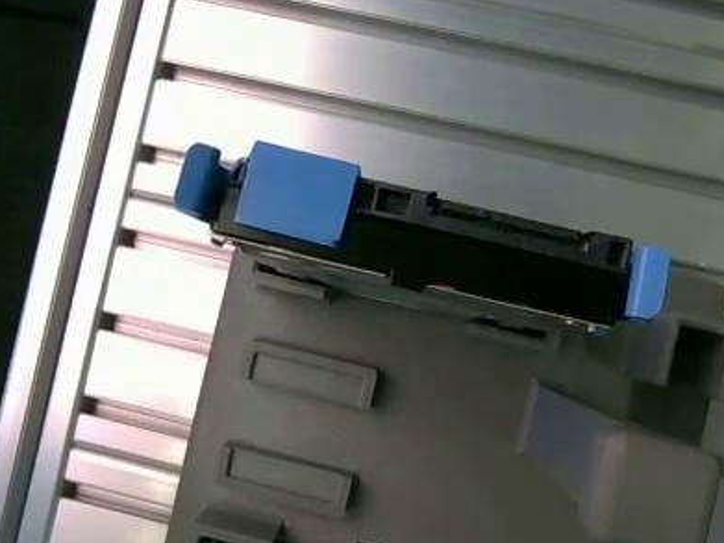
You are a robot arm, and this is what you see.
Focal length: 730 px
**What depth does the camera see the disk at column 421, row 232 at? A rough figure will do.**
about 175 mm

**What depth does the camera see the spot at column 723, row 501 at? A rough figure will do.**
about 319 mm

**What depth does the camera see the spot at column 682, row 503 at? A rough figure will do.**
about 181 mm

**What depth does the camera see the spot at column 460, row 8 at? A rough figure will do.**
about 334 mm

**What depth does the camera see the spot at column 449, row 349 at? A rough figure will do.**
about 318 mm

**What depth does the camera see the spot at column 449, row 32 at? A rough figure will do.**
about 334 mm

